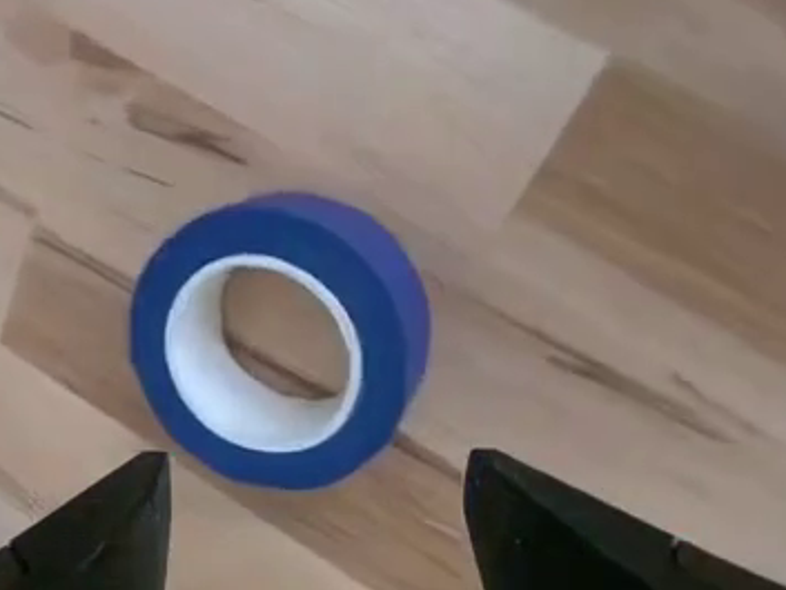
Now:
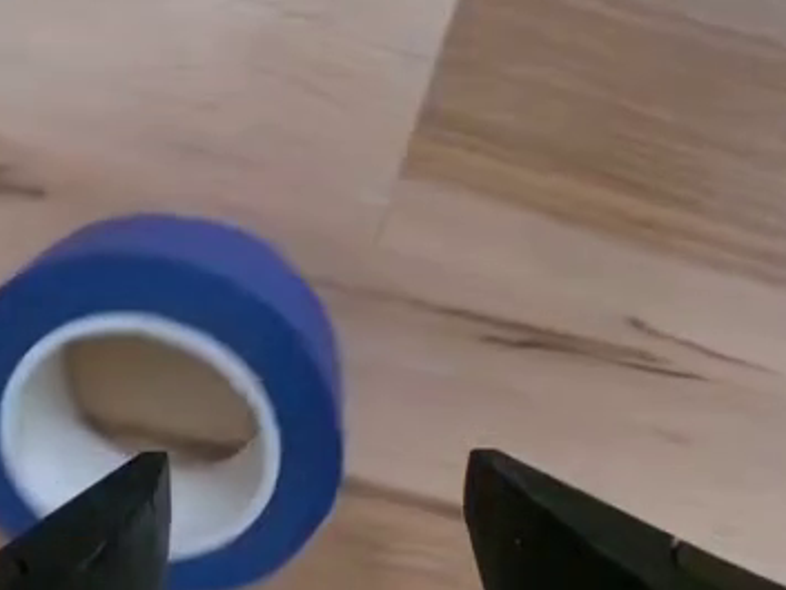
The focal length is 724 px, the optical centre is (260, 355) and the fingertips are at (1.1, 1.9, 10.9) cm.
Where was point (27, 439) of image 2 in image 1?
[178, 339]
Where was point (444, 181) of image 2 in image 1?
[548, 225]
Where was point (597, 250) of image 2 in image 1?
[663, 311]
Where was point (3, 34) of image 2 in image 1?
[251, 42]
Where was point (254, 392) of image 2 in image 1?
[354, 351]
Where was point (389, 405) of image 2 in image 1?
[457, 390]
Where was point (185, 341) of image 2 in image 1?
[316, 294]
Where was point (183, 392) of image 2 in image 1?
[302, 333]
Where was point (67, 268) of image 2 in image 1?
[249, 215]
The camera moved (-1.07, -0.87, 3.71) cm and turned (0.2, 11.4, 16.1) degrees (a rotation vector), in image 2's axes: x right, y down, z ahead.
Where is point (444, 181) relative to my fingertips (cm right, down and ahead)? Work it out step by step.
Match in image 1: (548, 225)
Lens distortion: small
Corrected for the turn = (548, 225) rotated by (-0.2, -11.4, -16.1) degrees = (350, 183)
Parallax in x = 350 − 444 = -94 px
Pixels from centre = 350 − 260 = 90 px
Depth = (focal length × move right − pixels from centre × move ahead) / parallax = (724 × (-1.07) − 90 × 3.71) / (-94) = (-774.68 − 333.9) / (-94) = -1108.58 / (-94) = 11.8 cm
Right of the camera = (x − centre x) × depth / focal length = (444 − 260) × 11.8 / 724 = 3.0 cm
Down from the camera = (y − centre y) × depth / focal length = (181 − 355) × 11.8 / 724 = -2.8 cm
Offset = (right, down, depth) − fingertips = (3.0, -2.8, 11.8) − (1.1, 1.9, 10.9) = (1.9, -4.7, 0.9) cm
Between the fingers? no
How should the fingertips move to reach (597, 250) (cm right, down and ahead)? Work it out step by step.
Match in image 1: (663, 311)
Lens distortion: small
Corrected for the turn = (663, 311) rotated by (-0.2, -11.4, -16.1) degrees = (468, 235)
Parallax in x = 468 − 597 = -129 px
Pixels from centre = 468 − 260 = 208 px
Depth = (focal length × move right − pixels from centre × move ahead) / parallax = (724 × (-1.07) − 208 × 3.71) / (-129) = (-774.68 − 771.68) / (-129) = -1546.36 / (-129) = 12.0 cm
Right of the camera = (x − centre x) × depth / focal length = (597 − 260) × 12.0 / 724 = 5.6 cm
Down from the camera = (y − centre y) × depth / focal length = (250 − 355) × 12.0 / 724 = -1.7 cm
Offset = (right, down, depth) − fingertips = (5.6, -1.7, 12.0) − (1.1, 1.9, 10.9) = (4.5, -3.6, 1.1) cm
Between the fingers? no
